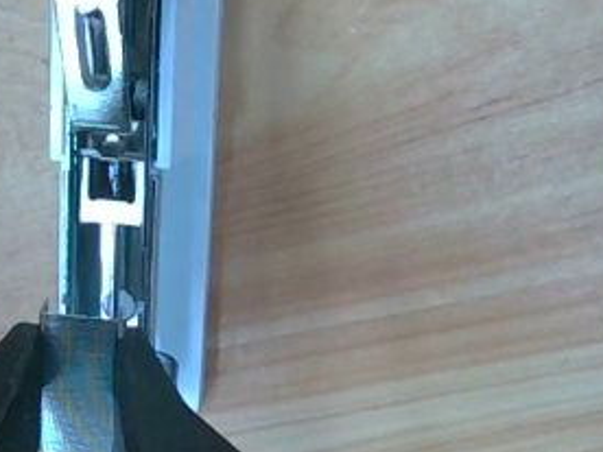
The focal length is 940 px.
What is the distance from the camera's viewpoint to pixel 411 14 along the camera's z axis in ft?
0.574

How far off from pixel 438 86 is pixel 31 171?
81mm

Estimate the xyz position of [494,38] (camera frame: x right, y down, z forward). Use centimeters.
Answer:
(3.3, -3.3, 17.6)

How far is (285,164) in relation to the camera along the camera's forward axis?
0.184 metres

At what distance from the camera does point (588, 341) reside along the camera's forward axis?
7.45 inches

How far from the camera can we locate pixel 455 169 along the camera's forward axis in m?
0.182

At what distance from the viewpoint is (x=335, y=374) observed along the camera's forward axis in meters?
0.194

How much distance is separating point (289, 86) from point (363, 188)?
0.024 meters

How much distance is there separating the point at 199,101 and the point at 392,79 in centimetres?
3.6

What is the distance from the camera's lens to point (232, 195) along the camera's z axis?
186 millimetres

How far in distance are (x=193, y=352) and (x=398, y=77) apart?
0.064 meters

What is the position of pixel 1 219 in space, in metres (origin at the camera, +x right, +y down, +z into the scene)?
(-0.063, -0.001, 0.190)

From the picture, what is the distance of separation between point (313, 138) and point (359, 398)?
0.054m

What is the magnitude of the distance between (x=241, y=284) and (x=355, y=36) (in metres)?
0.053

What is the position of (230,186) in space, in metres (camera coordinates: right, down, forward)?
(-0.015, -0.008, 0.185)

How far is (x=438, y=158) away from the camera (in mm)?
182

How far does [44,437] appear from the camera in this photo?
0.138 m

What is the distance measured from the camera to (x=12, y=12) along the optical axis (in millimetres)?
178
